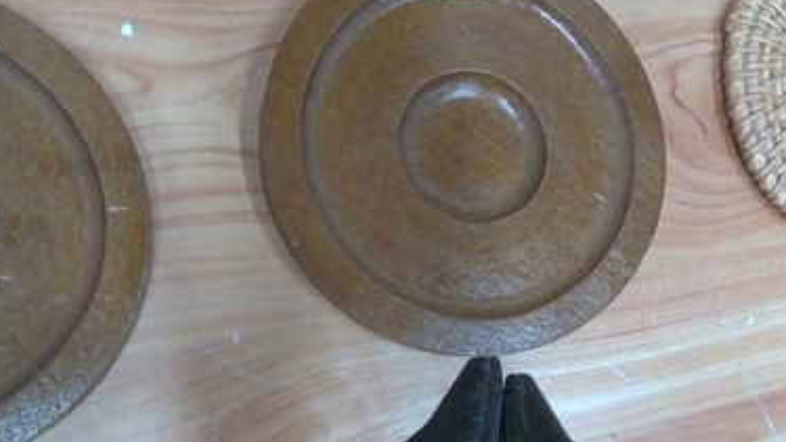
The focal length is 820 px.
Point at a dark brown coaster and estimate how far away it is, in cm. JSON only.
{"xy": [464, 128], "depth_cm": 21.5}
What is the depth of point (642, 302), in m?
0.238
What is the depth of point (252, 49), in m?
0.204
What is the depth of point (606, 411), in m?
0.231
